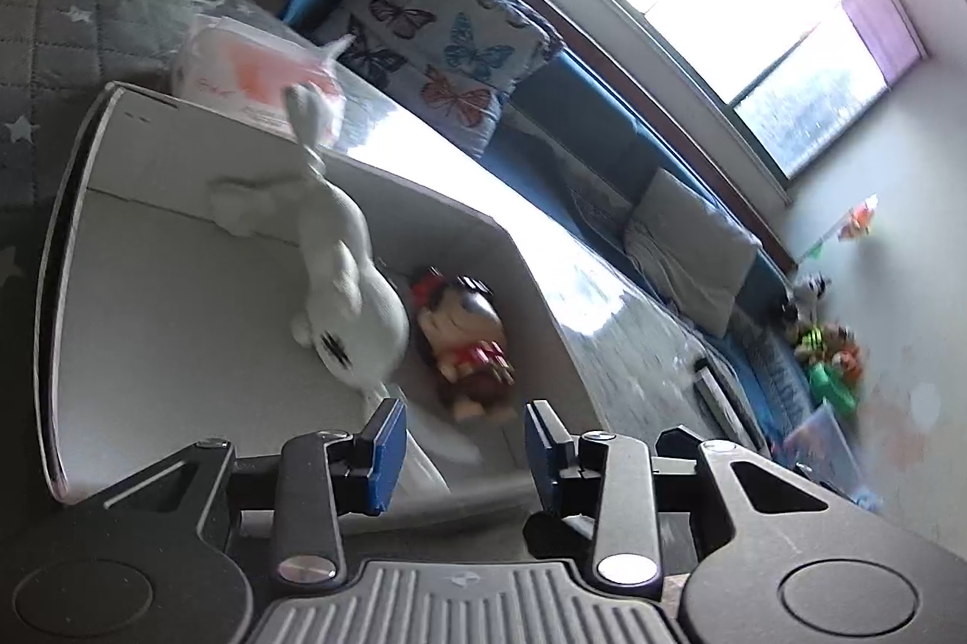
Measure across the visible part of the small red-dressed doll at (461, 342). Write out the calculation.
Physical size ~ 8.4 cm
Edges: (446, 277), (479, 415)
Apparent size = sqrt((479 - 446)**2 + (415 - 277)**2) = 142 px
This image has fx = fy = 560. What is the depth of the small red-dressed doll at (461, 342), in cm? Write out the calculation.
Distance from the camera = focal length * physical size / apparent size = 560 * 8.4 / 142 = 33.1 cm
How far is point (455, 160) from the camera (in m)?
0.593
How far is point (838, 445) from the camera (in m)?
1.602
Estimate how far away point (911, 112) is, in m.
2.256
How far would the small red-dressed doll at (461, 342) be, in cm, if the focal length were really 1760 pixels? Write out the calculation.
Distance from the camera = focal length * physical size / apparent size = 1760 * 8.4 / 142 = 104.1 cm
